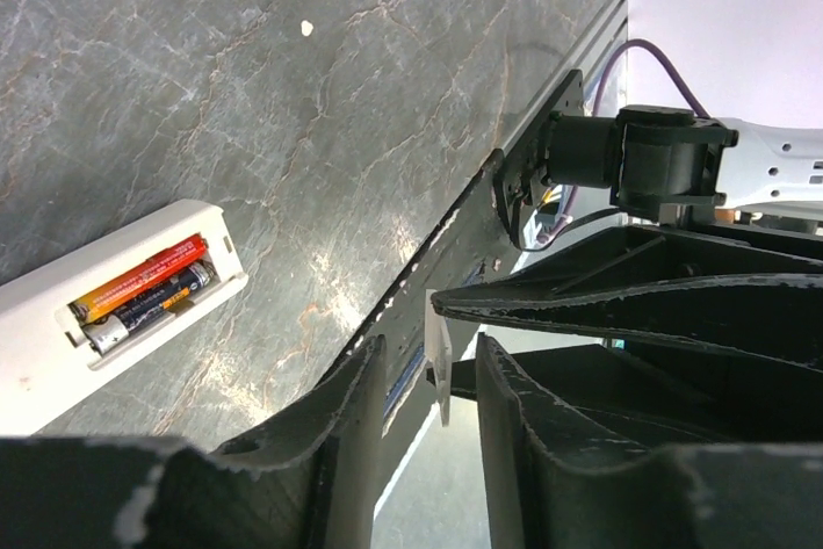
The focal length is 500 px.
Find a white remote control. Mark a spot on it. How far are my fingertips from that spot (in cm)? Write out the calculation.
Where the fingertips would meet: pixel (429, 345), depth ≈ 14.9 cm
White remote control: pixel (30, 348), depth ≈ 13.4 cm
Ahead = object depth - fingertip depth = 13.4 - 14.9 = -1.5 cm
Right of the fingertips ≈ -10.8 cm
Down from the fingertips ≈ -0.1 cm
Distance = √(ahead² + right² + down²) = √((-1.5)² + (-10.8)² + (-0.1)²) = 10.9 cm
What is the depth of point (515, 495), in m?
0.09
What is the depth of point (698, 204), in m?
0.39
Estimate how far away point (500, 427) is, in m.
0.10
